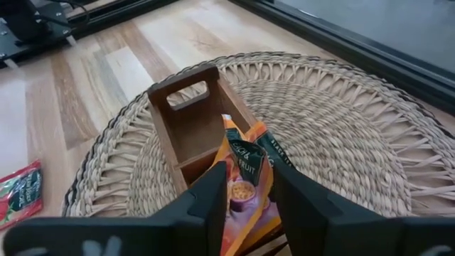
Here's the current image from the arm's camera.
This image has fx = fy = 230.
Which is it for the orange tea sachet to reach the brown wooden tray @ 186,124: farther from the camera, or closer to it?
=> Farther
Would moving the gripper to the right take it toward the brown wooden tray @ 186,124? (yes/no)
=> No
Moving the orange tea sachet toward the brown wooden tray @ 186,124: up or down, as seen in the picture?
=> Up
